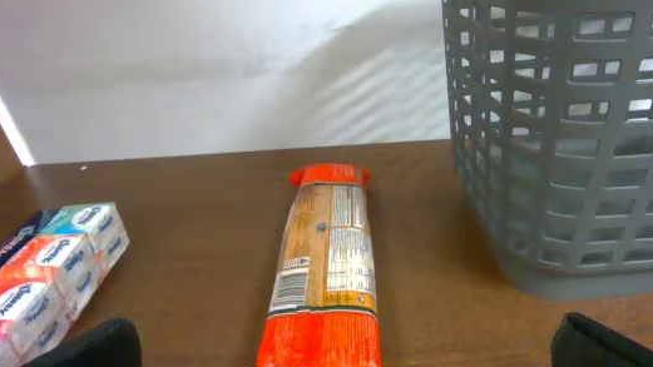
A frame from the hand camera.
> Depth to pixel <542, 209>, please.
26.7 cm
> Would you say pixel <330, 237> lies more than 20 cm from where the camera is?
yep
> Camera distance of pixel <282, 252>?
36.0 cm
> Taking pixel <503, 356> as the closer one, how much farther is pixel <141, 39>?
30.6 cm
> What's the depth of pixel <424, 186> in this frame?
49.4 cm
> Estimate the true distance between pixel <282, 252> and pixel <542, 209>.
21.2 cm
